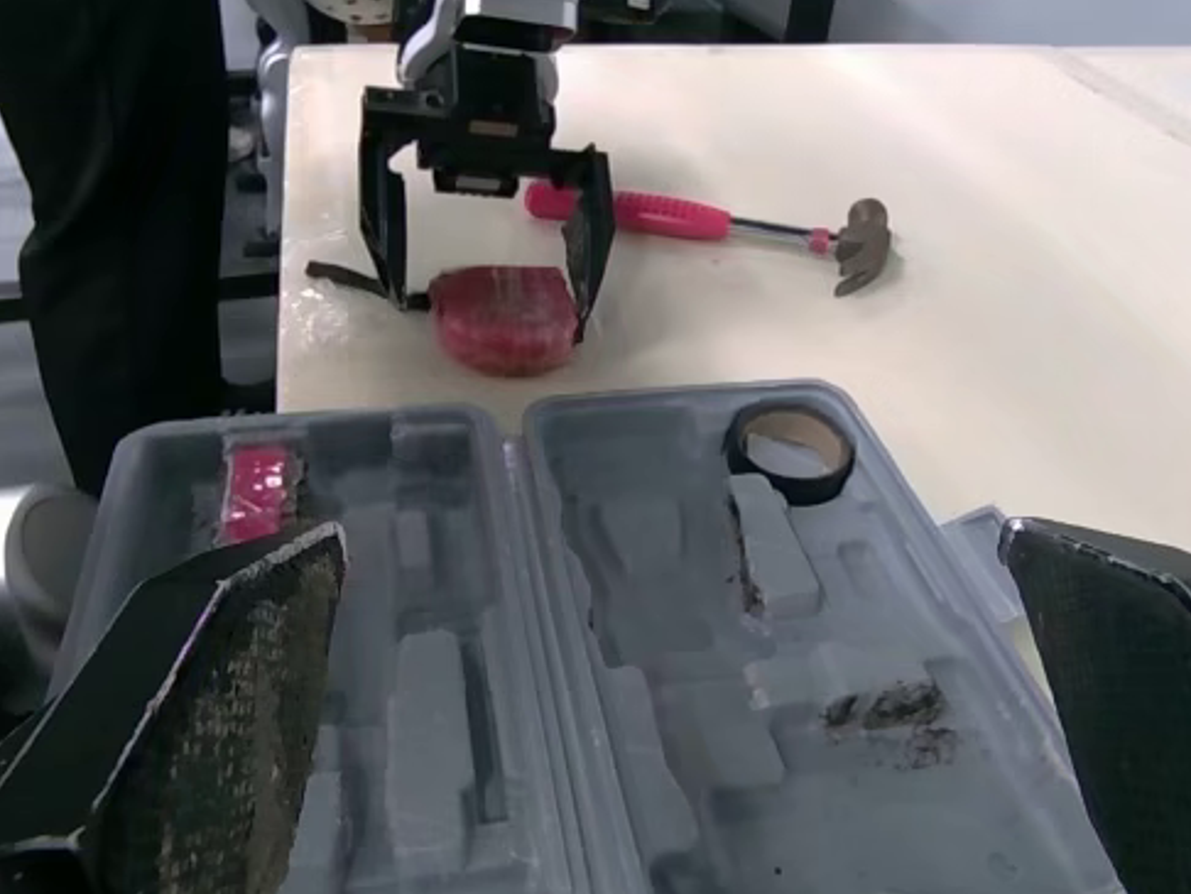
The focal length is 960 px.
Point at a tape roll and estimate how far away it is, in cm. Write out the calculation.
Pixel: (775, 439)
Edge pixels: (734, 419), (843, 480)
Size in the image = √((843 - 734)² + (480 - 419)²) = 125 px
True size ≈ 4.2 cm
Distance from the camera = focal length · true size / size in the image = 960 · 4.2 / 125 = 32.3 cm
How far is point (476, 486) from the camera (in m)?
0.31
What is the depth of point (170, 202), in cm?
86.9
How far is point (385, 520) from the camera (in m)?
0.30
